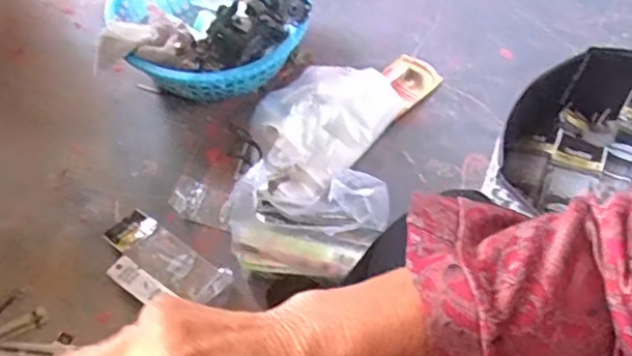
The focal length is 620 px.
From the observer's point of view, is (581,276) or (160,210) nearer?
(581,276)

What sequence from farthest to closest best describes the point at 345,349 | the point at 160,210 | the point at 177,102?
the point at 177,102
the point at 160,210
the point at 345,349

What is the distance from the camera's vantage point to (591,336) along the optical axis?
1.026 feet

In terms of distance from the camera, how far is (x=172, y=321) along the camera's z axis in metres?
0.255

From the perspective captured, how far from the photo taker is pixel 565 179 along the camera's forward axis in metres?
0.836

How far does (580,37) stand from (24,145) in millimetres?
998

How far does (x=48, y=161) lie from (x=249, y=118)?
1.086ft

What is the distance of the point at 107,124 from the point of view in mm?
1044

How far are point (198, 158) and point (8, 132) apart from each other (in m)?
0.342

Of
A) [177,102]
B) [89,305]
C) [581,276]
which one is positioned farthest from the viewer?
[177,102]

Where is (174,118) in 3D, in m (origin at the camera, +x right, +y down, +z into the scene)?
(-0.234, -0.099, 1.027)

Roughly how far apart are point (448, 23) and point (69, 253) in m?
0.765

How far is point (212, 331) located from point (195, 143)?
0.758 meters

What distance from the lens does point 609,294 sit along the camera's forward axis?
30.8 cm

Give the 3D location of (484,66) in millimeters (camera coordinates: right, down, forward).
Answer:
(297, -196, 1095)

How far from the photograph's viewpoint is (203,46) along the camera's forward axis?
3.120 feet

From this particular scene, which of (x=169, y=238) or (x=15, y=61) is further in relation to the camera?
(x=15, y=61)

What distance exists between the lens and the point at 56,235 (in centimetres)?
90.7

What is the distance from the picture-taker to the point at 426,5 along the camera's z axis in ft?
3.898

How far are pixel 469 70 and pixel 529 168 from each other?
294mm

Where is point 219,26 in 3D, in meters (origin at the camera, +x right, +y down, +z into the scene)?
(-0.149, -0.234, 0.957)

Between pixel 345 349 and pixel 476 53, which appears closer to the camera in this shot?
pixel 345 349

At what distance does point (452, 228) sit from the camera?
0.326 m
